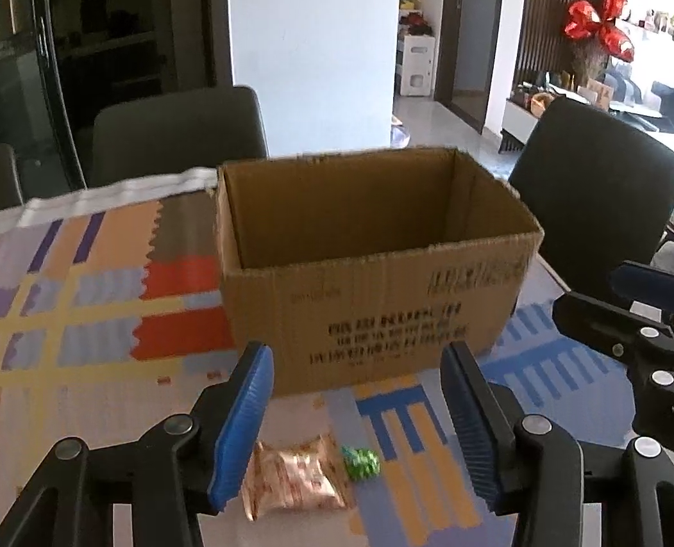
the spot at (394, 526) z-depth (centimeters) ... 24.3
camera range to the spot at (467, 424) (centimeters) ... 8.5
measured depth of the spot at (215, 155) (centimeters) ... 73.7
the spot at (287, 36) depth (from camera) (centimeters) ... 116.1
viewer distance to the spot at (204, 59) (centimeters) ... 126.4
the spot at (142, 66) range from camera (centimeters) ... 258.7
estimated 3D distance, the spot at (204, 59) to the spot at (394, 526) (centimeters) ... 151.5
